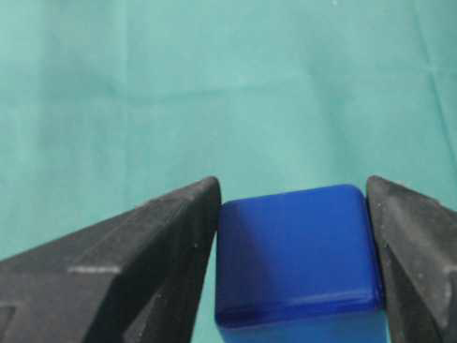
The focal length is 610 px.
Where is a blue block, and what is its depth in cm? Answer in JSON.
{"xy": [301, 267], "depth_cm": 12.9}
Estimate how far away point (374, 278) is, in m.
0.128
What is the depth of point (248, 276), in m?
0.130
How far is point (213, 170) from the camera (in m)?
0.425
